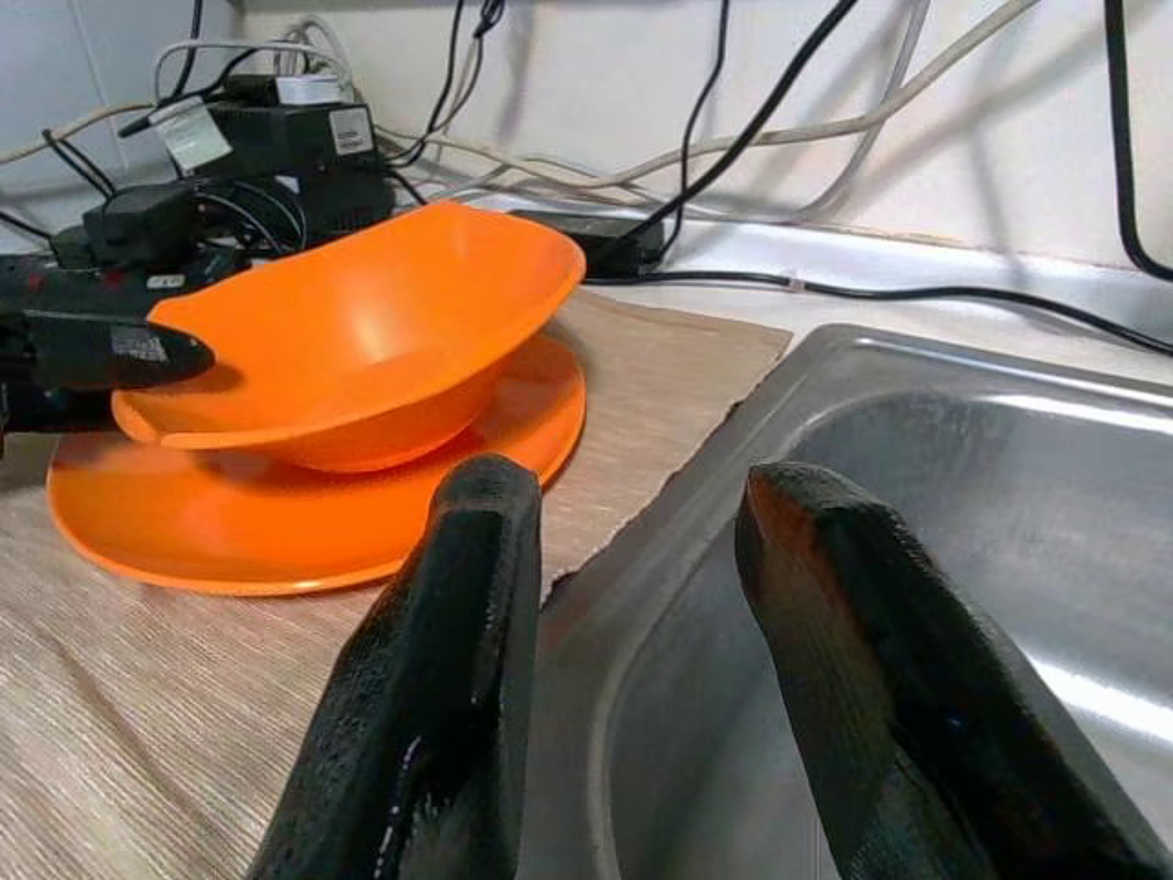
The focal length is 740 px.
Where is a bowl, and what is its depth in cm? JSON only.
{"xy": [360, 347], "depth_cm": 36.8}
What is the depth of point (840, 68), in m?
0.442
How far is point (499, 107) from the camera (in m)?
0.596
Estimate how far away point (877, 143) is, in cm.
44.9
